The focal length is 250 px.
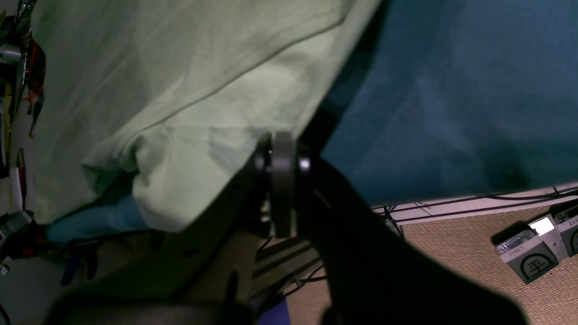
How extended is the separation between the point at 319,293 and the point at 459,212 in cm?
51.3

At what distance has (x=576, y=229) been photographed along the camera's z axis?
434 millimetres

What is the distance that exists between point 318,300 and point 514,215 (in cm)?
59.8

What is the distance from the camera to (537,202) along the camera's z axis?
1.510 feet

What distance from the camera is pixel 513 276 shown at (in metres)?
0.50

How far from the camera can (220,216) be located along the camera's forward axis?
0.07 meters

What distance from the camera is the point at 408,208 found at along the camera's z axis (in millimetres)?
589

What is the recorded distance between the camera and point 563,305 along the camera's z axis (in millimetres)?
458

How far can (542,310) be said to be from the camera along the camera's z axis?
476 mm

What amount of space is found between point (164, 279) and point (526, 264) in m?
0.66

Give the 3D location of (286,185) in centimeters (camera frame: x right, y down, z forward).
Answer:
(-0.1, 0.8, 9.2)

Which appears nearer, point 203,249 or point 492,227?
point 203,249

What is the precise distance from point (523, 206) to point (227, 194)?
2.049ft

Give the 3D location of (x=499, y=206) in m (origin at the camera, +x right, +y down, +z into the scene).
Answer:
(0.416, 0.088, 0.488)

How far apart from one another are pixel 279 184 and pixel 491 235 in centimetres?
61.5

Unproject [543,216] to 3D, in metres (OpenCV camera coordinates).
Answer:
(0.475, 0.101, 0.456)

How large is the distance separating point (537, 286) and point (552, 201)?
0.17m

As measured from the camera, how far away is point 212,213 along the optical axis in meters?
0.07

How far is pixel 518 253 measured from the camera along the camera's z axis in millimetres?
474
